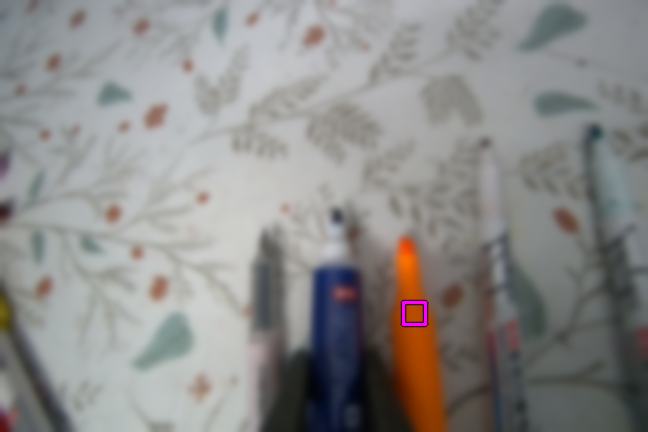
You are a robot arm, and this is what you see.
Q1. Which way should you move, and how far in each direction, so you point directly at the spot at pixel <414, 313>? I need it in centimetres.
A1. The move is 2.8cm right and 2.1cm up.

